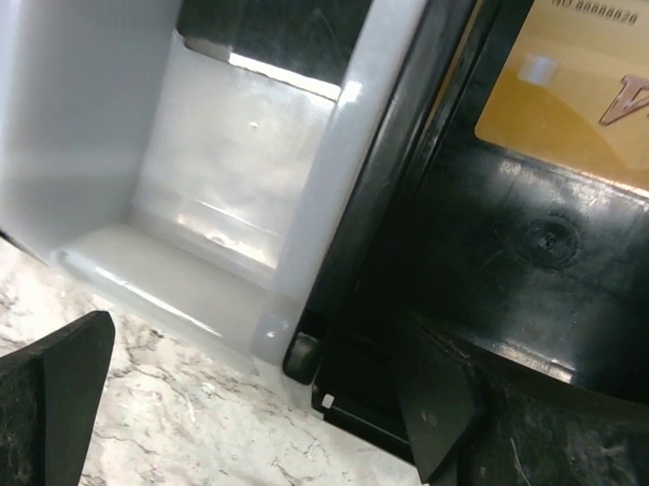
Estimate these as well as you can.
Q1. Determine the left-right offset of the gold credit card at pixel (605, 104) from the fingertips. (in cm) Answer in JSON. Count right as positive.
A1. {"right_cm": 11.5}

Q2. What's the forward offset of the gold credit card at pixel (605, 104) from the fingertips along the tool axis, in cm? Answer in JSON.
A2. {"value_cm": 5.1}

